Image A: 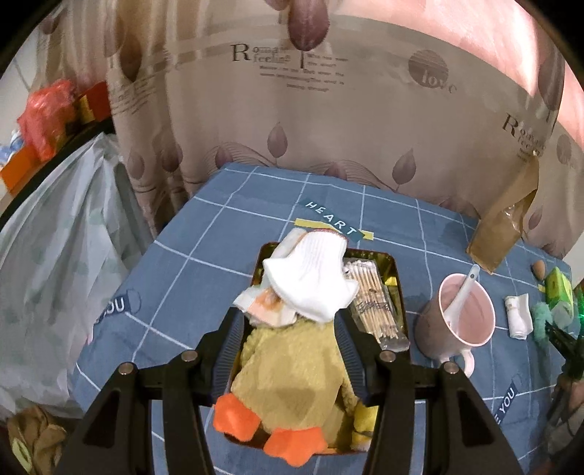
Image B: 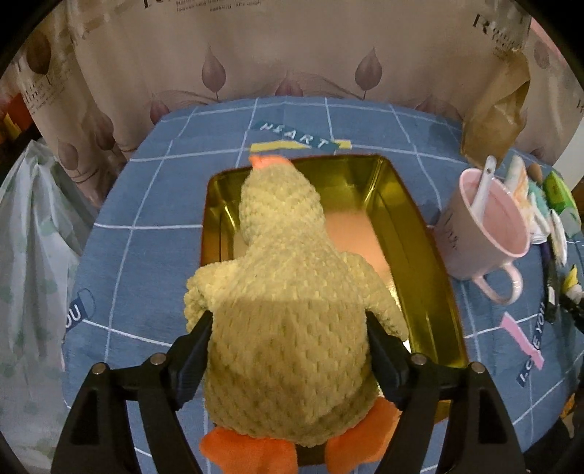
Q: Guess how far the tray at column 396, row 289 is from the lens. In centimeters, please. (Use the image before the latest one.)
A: The photo places the tray at column 396, row 289 at a depth of 24.1 cm.
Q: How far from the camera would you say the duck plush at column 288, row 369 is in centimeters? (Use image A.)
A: From the lens, the duck plush at column 288, row 369 is about 16.2 cm away.
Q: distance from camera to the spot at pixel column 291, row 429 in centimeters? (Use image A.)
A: The distance from the camera to the spot at pixel column 291, row 429 is 13.4 cm.
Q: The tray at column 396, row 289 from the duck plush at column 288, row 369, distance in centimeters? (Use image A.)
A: The distance of the tray at column 396, row 289 from the duck plush at column 288, row 369 is about 15.9 cm.
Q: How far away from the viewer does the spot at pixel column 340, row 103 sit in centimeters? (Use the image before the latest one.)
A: The z-distance from the camera to the spot at pixel column 340, row 103 is 34.4 cm.
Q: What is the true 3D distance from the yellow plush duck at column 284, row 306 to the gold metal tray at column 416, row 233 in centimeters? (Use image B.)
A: The 3D distance between the yellow plush duck at column 284, row 306 and the gold metal tray at column 416, row 233 comes to 14.0 cm.
